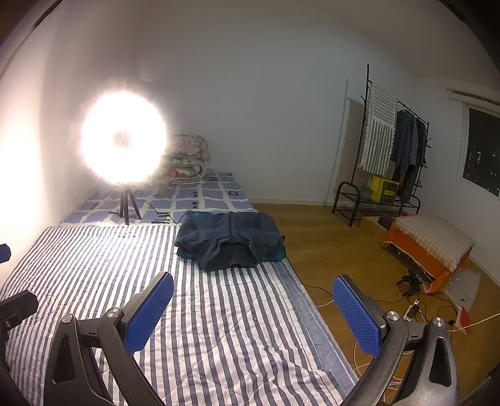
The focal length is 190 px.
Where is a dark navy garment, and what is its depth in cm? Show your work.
Pixel: (221, 240)
Edge pixels: (175, 241), (282, 242)
Size in the image = √((282 - 175)² + (242 - 241)²) = 107 px
Physical size ≈ 31.2 cm
Depth = focal length × physical size / size in the image = 190 × 31.2 / 107 = 55.4 cm
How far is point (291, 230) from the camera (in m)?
1.500
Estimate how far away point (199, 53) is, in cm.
124.8
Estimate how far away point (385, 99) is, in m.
1.435
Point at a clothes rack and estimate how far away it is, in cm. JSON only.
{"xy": [415, 205], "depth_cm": 212.6}
